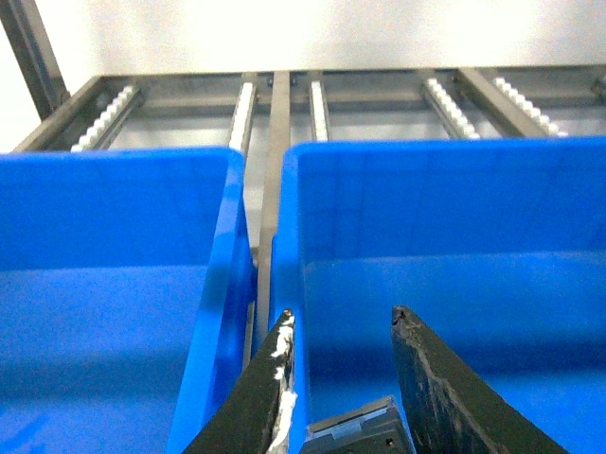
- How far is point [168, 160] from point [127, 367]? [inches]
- 8.1 inches
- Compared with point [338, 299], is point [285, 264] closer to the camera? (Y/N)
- Y
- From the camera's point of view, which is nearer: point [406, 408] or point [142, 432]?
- point [406, 408]
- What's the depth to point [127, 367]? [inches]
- 14.8 inches
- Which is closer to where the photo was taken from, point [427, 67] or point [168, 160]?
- point [168, 160]
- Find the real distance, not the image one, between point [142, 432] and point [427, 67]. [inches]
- 36.8 inches
